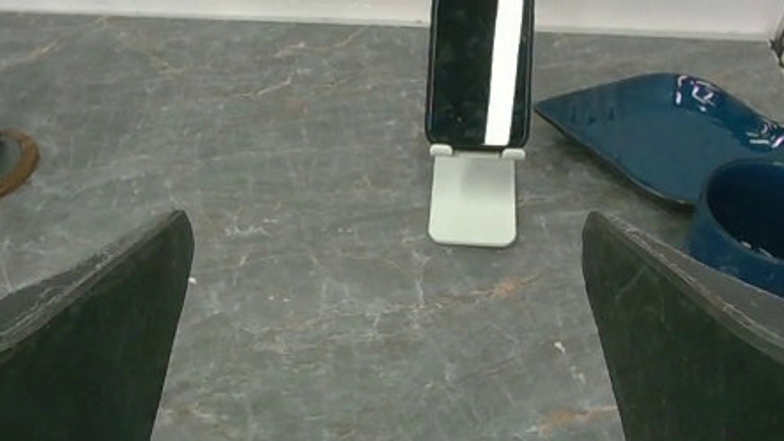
If the camera were pointing due north, would the blue mug be east or west of the black phone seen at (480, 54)?
[1] west [2] east
[2] east
I want a half-size crop that includes the blue mug. Which half do I discard, left or right?
[1] left [2] right
[1] left
Which sideways direction, right or left, would bring the gripper nearer to the black phone as the camera sees it?
[1] right [2] left
[1] right
